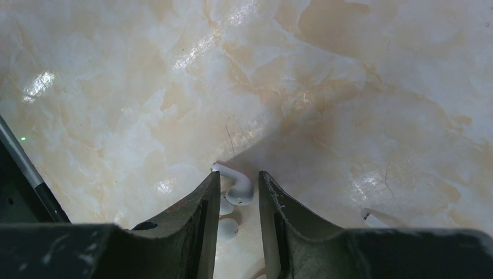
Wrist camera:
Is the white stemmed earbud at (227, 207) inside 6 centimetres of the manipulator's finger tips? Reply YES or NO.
YES
